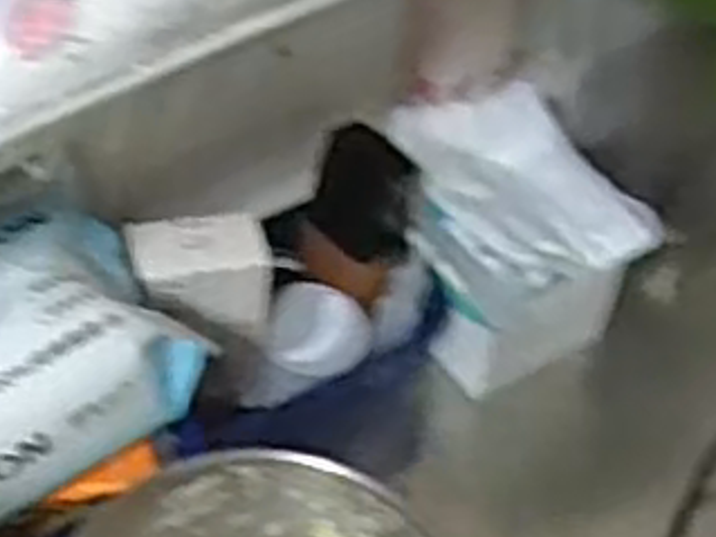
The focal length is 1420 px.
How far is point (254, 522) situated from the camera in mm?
627

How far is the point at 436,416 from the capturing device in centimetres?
81.2

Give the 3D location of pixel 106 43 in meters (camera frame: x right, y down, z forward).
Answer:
(-0.081, -0.073, 0.457)

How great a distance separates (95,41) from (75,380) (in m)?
0.164

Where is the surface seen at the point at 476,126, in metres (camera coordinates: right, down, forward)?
(0.062, -0.076, 0.797)

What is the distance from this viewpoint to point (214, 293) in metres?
0.682

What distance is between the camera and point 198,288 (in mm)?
678

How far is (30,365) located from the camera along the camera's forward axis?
21.92 inches

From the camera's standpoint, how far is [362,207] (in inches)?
29.53

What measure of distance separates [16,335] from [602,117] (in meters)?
0.371

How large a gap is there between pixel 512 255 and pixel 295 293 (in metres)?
0.110

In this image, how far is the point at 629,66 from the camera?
0.792 m

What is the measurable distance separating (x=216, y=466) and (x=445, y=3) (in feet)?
0.951

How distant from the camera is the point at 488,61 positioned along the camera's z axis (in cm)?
78.4

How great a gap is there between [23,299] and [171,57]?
15.6cm

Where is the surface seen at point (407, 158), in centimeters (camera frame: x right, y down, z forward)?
(2.3, -5.5, 73.7)

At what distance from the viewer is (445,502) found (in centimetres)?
117.2
